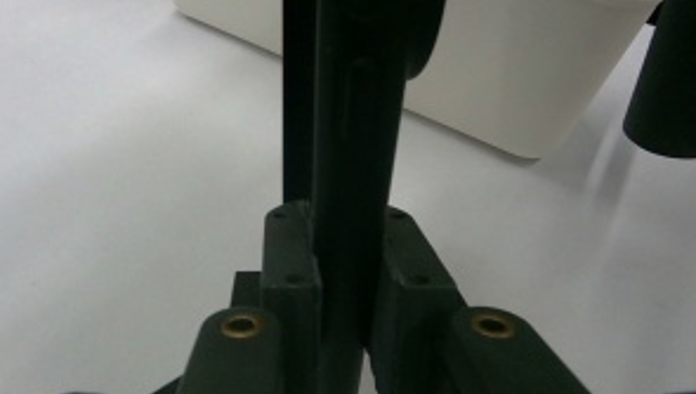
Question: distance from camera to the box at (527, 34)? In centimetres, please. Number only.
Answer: 24.0

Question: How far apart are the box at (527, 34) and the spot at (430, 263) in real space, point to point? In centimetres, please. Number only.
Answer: 18.8

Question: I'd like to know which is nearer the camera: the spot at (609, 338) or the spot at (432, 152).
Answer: spot at (609, 338)

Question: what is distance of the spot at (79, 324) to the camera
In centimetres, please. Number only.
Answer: 18.0

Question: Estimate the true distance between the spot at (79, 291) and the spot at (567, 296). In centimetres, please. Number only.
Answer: 20.3

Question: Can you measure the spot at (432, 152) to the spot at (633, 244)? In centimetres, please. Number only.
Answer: 10.5

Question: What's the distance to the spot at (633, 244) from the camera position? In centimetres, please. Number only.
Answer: 26.0

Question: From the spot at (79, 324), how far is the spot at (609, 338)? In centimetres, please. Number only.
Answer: 21.0

